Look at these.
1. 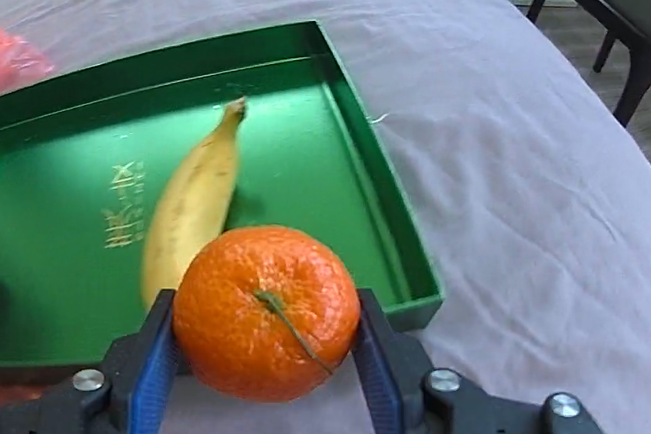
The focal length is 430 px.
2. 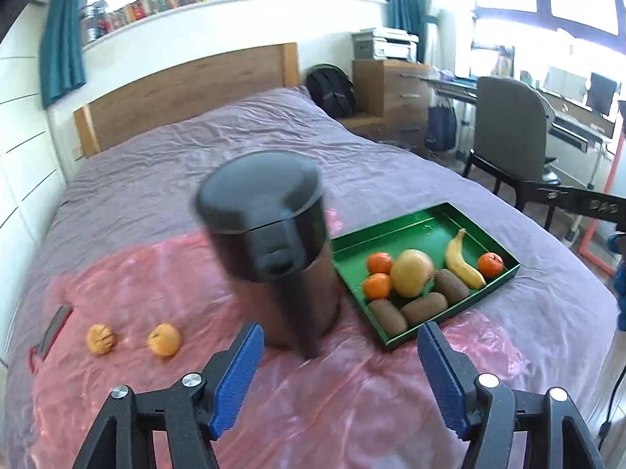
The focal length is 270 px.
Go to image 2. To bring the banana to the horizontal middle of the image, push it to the left.
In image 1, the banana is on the left.
